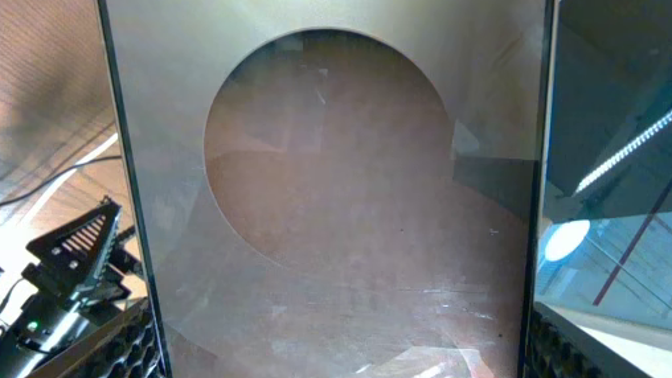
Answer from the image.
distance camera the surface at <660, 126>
151.0 cm
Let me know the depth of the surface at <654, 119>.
149.6 cm
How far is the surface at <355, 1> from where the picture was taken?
7.2 cm
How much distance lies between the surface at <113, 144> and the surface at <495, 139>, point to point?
71.0 cm
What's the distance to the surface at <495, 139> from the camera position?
7.9 cm
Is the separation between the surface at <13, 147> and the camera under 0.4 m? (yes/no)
No
